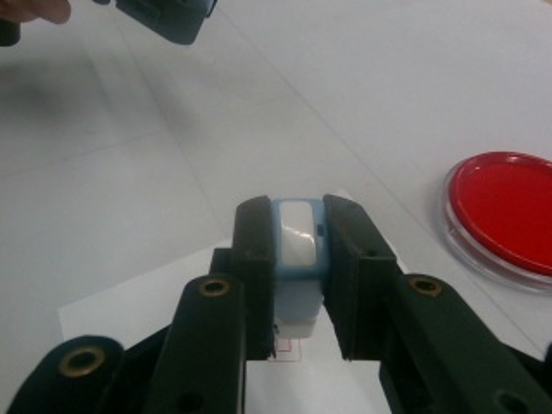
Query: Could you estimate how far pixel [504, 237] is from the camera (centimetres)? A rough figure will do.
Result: About 17 cm from the camera.
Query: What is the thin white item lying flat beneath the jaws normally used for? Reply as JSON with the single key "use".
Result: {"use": "writing or printing on"}
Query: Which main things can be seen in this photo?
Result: Black gripper, blue and white object, paper, red round item in a clear case, part of a hand
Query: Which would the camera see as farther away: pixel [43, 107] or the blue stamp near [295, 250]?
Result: Pixel [43, 107] sits farther back.
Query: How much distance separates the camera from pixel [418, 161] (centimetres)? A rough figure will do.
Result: Close to 22 cm.
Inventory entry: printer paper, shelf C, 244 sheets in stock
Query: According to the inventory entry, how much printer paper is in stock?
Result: 244 sheets
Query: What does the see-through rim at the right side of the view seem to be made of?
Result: It seems to be made of clear plastic.
